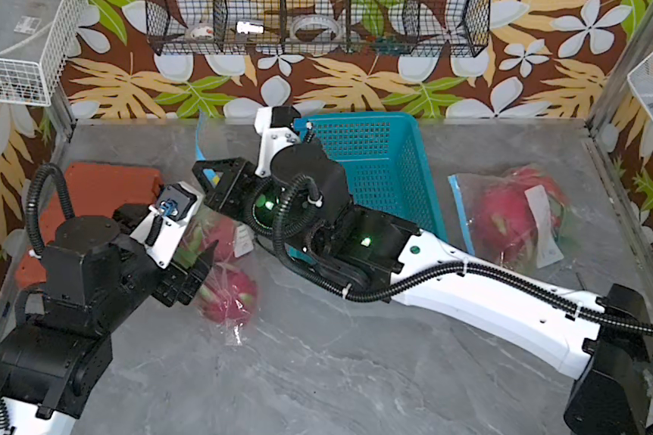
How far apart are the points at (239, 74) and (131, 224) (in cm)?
61.6
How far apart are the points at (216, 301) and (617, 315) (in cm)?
50.9
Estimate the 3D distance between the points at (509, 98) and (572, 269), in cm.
40.8
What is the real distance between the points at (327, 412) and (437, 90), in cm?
69.8
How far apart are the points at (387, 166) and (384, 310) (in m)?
0.320
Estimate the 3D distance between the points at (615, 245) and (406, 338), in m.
0.449
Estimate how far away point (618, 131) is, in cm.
119.4
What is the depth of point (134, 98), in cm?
121.8
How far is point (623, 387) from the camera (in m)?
0.437
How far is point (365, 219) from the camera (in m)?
0.574
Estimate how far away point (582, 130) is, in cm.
124.0
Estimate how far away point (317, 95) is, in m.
1.218
